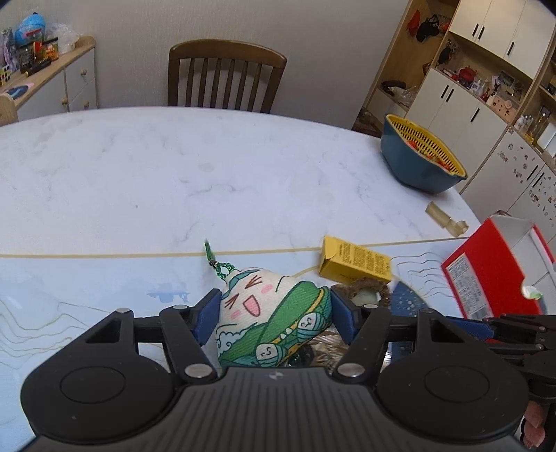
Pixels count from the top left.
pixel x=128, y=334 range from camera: 73 millimetres
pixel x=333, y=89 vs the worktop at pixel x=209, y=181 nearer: The worktop at pixel x=209, y=181
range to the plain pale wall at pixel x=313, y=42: 899 millimetres
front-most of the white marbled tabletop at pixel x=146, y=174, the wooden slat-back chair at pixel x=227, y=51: The white marbled tabletop
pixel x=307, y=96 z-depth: 1121 millimetres
